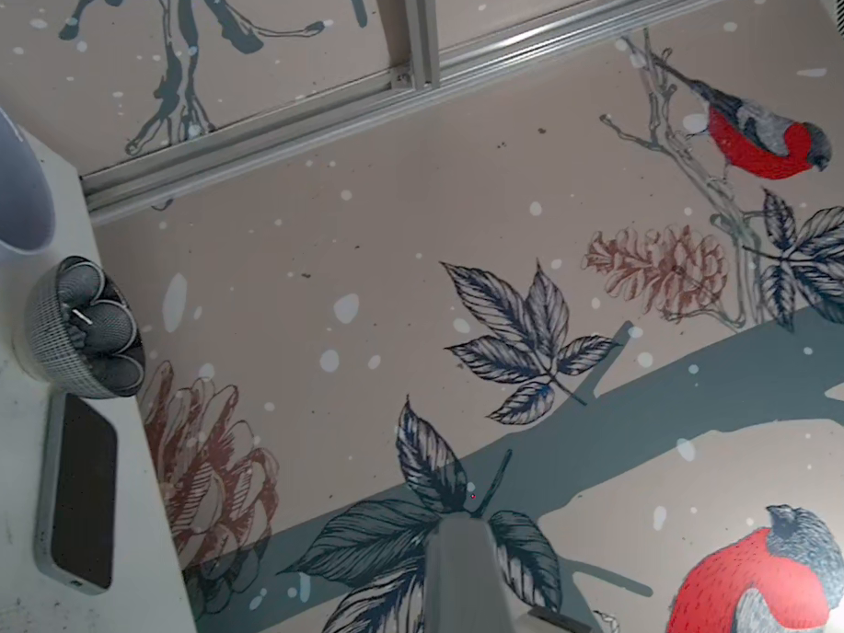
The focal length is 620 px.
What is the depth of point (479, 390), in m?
0.709
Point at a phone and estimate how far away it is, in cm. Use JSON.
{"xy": [75, 514], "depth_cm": 47.1}
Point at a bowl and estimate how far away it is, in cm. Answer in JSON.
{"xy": [63, 361], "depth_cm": 46.3}
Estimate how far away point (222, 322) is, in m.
0.730
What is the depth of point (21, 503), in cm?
43.5
